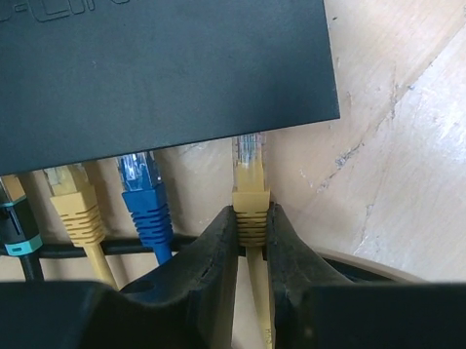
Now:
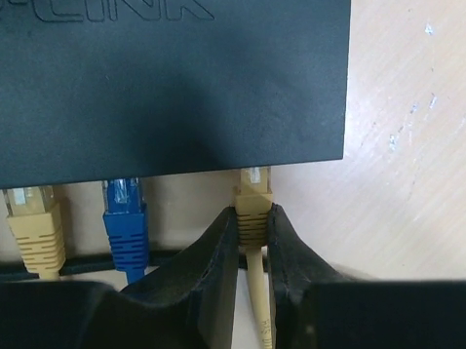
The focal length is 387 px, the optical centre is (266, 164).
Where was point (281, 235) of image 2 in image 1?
on the gripper
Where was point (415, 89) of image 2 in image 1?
out of view
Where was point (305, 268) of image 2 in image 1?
on the gripper
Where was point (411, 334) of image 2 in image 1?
on the gripper
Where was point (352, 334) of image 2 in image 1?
on the gripper
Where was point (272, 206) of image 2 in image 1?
on the gripper
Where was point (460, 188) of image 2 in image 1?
out of view
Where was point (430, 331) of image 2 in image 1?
on the gripper
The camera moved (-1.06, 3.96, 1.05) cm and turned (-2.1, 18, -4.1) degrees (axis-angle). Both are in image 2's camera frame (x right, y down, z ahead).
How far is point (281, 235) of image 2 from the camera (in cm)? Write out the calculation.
In image 1: it moves with the camera, so can't triangulate
Depth ≈ 11.0 cm
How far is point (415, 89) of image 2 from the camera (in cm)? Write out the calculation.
In image 1: out of view, so can't triangulate
Depth ≈ 15.1 cm
